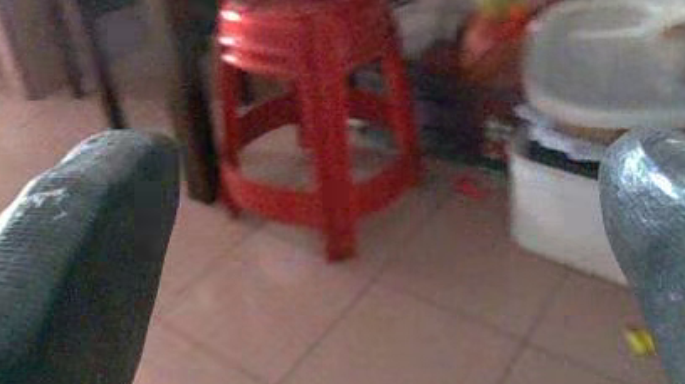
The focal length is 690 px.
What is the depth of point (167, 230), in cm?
9.9
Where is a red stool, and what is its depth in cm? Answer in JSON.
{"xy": [306, 27], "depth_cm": 105.7}
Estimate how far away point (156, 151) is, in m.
0.095
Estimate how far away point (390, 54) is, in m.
1.230
